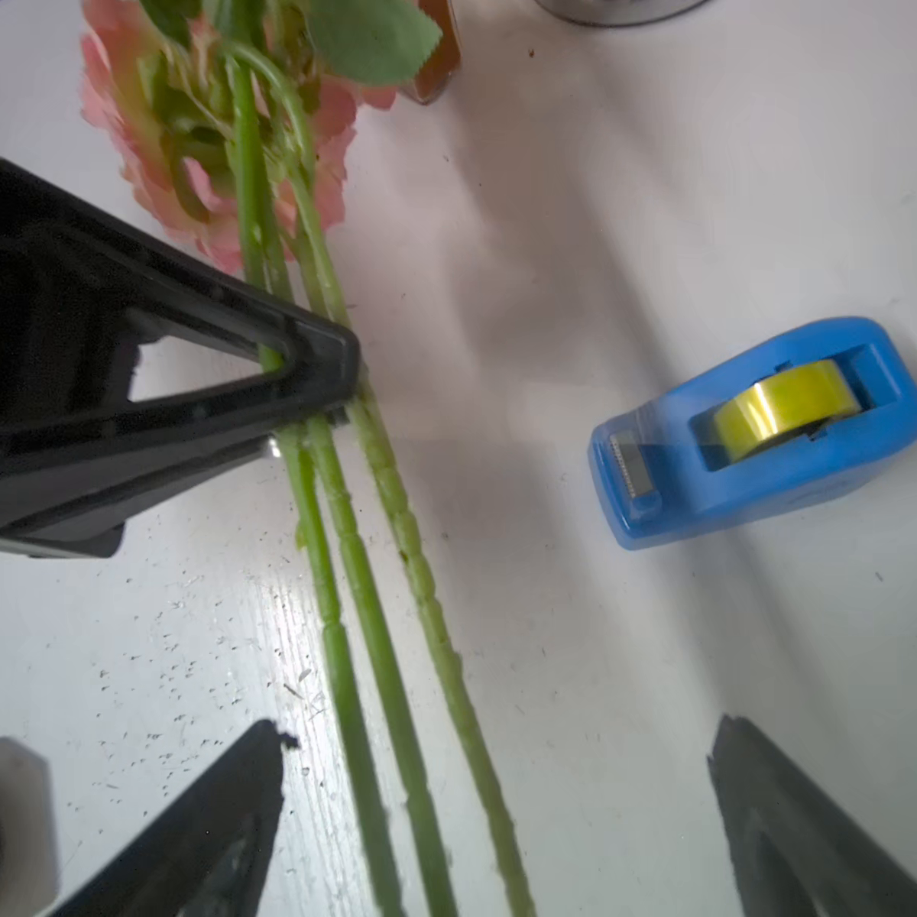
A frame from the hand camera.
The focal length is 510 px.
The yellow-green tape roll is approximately 2.1 cm in width.
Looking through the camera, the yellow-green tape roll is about 17.9 cm away.
